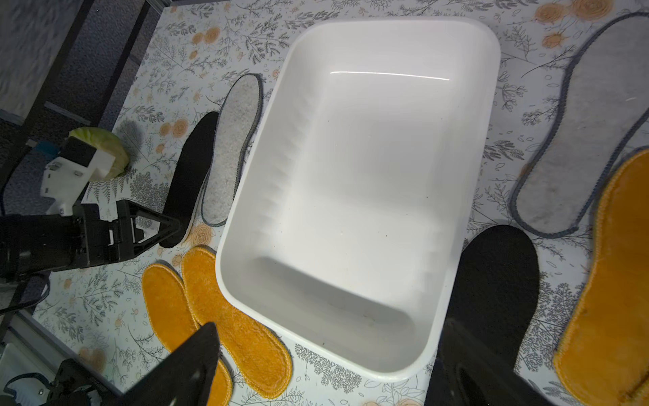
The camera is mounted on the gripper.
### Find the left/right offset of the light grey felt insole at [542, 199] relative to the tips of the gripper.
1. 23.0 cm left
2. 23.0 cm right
2

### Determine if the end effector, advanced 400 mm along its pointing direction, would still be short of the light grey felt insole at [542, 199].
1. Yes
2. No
2

